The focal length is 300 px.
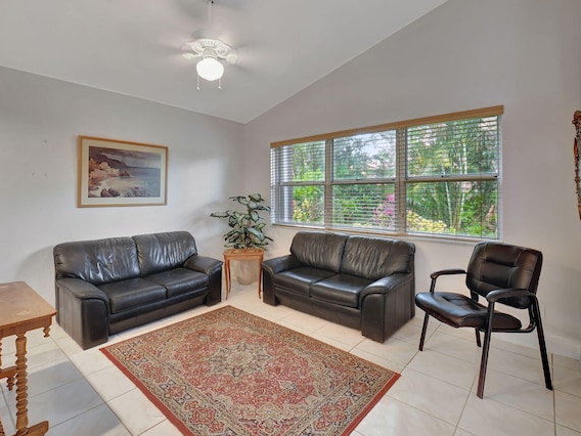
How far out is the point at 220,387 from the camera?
2126 millimetres

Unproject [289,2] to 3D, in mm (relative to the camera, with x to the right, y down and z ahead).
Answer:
(-10, -1929, 2703)

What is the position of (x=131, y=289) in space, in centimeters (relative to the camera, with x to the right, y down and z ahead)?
(-161, 72, 298)

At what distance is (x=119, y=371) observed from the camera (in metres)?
2.27

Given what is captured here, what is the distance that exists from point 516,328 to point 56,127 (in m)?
4.53

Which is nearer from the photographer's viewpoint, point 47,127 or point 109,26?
point 109,26

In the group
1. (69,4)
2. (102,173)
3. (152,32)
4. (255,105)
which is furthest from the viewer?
(255,105)

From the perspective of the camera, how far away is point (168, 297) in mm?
3156

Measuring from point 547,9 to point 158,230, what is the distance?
463 centimetres

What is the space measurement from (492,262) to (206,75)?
293 cm

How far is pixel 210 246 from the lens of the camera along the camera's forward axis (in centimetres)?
468

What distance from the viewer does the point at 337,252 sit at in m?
3.75

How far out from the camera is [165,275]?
11.4 feet

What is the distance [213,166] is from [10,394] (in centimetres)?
344

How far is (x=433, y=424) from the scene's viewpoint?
1.82m

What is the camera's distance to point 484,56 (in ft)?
9.61

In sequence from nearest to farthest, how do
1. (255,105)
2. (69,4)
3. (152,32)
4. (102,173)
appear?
(69,4) < (152,32) < (102,173) < (255,105)

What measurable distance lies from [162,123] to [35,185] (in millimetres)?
1649

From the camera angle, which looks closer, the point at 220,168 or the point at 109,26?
the point at 109,26

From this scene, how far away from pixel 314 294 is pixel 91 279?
7.76 feet

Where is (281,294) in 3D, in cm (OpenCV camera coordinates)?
(-11, 91, 360)

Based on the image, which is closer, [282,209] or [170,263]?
[170,263]

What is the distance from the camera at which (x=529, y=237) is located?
278 cm
